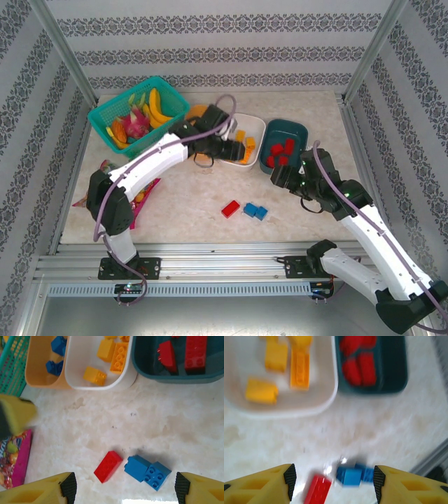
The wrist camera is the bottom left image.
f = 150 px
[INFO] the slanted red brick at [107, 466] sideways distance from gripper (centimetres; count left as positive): 3.5
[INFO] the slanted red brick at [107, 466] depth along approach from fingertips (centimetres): 17.8
